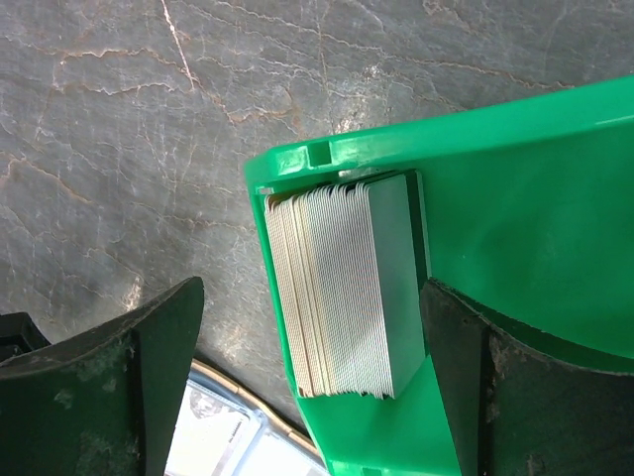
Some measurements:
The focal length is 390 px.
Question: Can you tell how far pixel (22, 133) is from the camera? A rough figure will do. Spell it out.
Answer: twenty-seven centimetres

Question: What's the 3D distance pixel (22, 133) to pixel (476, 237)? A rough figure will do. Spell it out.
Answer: thirty-one centimetres

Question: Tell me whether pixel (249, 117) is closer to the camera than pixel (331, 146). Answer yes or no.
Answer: no

